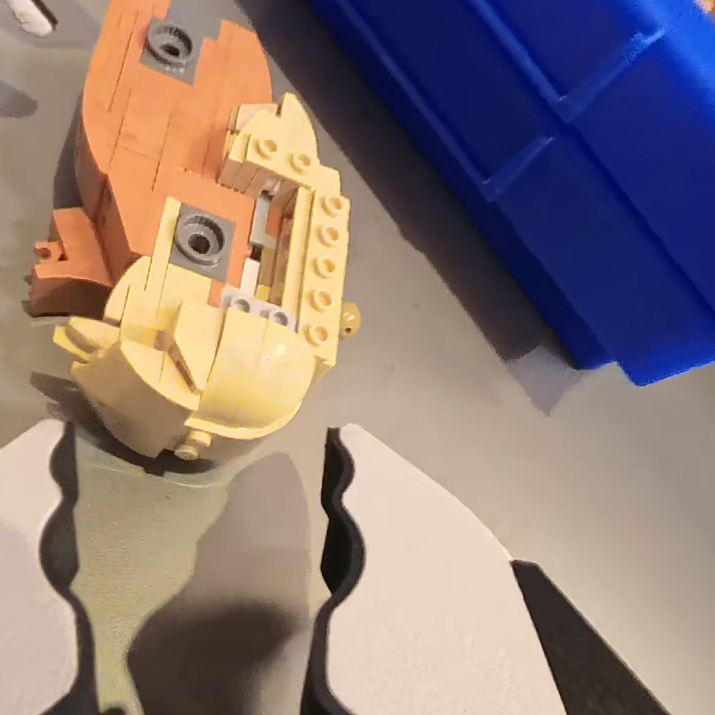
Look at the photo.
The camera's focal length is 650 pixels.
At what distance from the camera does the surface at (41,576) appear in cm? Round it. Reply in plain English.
About 8cm from the camera.

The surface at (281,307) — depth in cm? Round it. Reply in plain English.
Its depth is about 14cm.

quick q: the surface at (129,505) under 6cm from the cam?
No.

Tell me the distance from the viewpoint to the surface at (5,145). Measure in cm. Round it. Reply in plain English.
17cm.

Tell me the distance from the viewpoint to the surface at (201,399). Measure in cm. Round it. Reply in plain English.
It's 12cm away.

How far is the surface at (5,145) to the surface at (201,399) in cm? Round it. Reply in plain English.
Straight line: 10cm.

